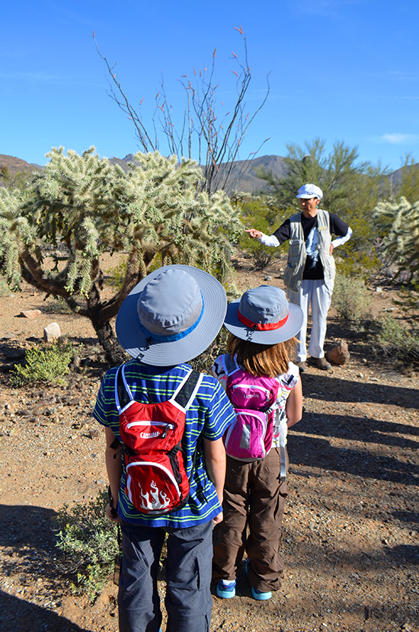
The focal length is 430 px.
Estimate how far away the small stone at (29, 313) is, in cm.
690.2
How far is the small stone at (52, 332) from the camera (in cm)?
571.5
